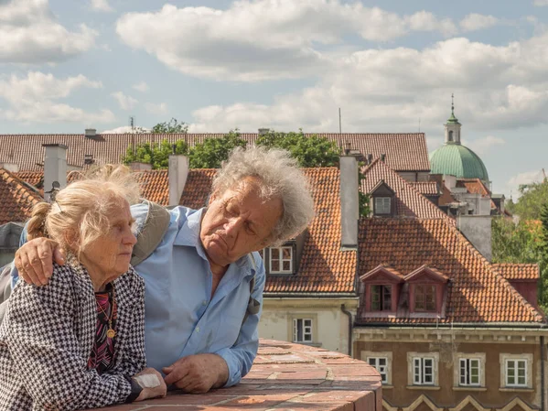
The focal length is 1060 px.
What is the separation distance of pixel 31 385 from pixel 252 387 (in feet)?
4.26

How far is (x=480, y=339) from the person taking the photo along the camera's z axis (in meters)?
30.4

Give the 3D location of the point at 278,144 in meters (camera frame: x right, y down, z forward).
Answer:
(0.22, -2.97, 51.19)

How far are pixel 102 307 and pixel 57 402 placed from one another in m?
0.47

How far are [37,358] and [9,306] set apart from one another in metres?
0.19

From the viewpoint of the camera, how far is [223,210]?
14.9 ft

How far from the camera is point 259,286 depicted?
492cm

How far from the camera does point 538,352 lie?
99.0 ft

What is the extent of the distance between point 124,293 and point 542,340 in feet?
90.4

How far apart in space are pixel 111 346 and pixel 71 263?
403 millimetres

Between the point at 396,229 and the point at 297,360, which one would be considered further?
the point at 396,229

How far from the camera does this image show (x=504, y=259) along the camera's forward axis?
51339 millimetres

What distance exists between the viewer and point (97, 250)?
12.1ft

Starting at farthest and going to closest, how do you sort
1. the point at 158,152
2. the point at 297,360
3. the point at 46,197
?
the point at 158,152 → the point at 46,197 → the point at 297,360

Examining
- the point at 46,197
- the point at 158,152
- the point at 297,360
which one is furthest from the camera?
the point at 158,152

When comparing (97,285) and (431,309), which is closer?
(97,285)

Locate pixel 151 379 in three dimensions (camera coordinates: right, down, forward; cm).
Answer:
(-46, 65, 394)

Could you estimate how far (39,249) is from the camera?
11.6 ft

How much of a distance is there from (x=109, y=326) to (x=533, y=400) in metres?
28.1

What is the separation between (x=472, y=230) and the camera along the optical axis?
115 feet

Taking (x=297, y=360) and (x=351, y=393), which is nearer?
(x=351, y=393)

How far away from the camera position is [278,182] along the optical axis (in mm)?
4508

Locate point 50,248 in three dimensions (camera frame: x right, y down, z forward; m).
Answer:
(-0.75, 0.14, 3.55)
